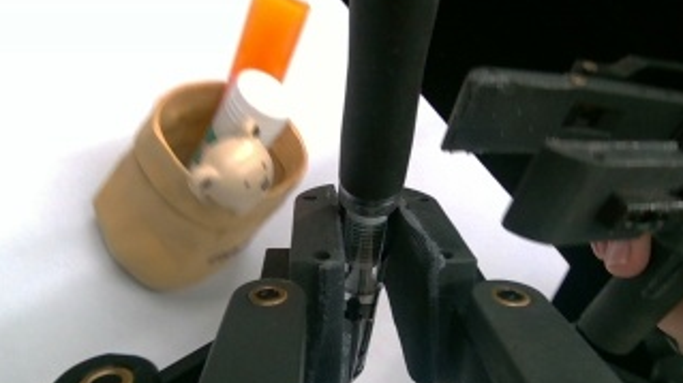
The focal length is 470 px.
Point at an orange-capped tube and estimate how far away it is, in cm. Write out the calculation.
Pixel: (277, 11)
Edge pixels: (243, 30), (294, 47)
Span in pixels = sqrt((294 - 243)^2 + (47 - 30)^2) = 54 px
Real span: about 2.2 cm
Depth = focal length * real span / span in pixels = 470 * 2.2 / 54 = 19.1 cm
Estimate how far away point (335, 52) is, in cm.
46.2
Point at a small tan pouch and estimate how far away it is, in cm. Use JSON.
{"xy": [174, 236], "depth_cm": 19.9}
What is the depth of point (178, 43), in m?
0.339
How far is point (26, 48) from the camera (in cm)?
26.5
